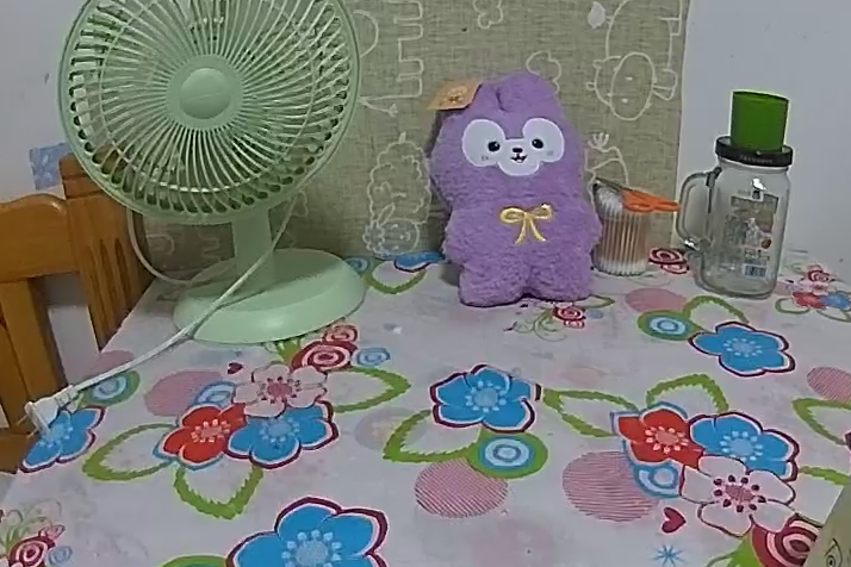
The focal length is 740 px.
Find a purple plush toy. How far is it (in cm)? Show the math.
Position in the image: (517, 206)
Opposite edges: (446, 202), (583, 180)
Span in the image = √((583 − 446)² + (202 − 180)²) = 139 px
True span ≈ 12.2 cm
Depth = focal length × true span / span in the image = 740 × 12.2 / 139 = 64.9 cm
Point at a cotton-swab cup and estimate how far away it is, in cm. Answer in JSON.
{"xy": [622, 236], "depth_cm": 68.1}
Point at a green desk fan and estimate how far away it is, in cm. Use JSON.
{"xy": [217, 129], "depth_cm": 44.4}
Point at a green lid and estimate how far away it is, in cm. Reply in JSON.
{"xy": [761, 122], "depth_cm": 58.5}
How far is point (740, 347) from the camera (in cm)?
57.0
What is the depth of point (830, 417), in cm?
48.3
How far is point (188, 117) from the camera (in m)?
0.432
